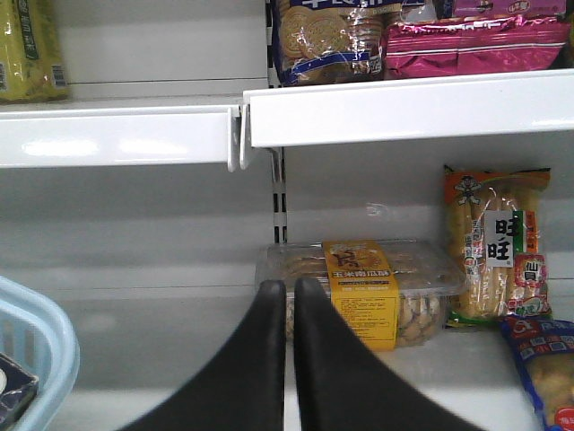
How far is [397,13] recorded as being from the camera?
47.4cm

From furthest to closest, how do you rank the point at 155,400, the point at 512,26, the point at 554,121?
1. the point at 155,400
2. the point at 512,26
3. the point at 554,121

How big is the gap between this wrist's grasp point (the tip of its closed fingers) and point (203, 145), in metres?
0.160

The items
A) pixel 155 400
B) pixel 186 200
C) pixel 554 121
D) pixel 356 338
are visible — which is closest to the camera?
pixel 356 338

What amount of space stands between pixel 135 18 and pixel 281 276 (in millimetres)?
380

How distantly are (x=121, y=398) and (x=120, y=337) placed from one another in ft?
0.408

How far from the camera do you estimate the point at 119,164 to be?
264mm

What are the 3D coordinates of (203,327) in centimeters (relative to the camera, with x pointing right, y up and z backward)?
(-11.4, -17.1, -60.6)

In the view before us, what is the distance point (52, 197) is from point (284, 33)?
419mm

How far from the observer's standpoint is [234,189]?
25.24 inches

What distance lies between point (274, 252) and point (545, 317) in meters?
0.352

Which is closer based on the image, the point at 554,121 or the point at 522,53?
the point at 554,121

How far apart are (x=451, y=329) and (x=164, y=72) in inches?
19.79

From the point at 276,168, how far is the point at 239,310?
0.699 feet

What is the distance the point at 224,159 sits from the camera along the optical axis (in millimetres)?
257

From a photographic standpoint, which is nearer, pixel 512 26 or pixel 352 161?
pixel 512 26

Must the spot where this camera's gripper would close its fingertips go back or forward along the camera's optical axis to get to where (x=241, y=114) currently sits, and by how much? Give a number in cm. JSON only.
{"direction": "forward", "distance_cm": 14.7}

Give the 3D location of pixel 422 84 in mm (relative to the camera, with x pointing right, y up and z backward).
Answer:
(74, 64, -243)

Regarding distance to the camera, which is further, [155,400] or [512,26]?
[155,400]

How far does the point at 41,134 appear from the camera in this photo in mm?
265

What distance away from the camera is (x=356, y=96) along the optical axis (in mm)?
245

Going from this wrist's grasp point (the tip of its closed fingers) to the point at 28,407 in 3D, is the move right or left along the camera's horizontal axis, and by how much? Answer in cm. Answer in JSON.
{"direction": "left", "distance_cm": 14.8}

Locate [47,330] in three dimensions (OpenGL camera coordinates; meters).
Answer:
(-0.155, -0.084, -0.291)

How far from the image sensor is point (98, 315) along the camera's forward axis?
0.649m

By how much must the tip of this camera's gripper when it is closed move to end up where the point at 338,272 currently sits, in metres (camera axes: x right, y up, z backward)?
(0.062, -0.054, -0.408)

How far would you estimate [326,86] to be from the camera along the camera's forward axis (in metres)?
0.250

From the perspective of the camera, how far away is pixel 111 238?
667mm
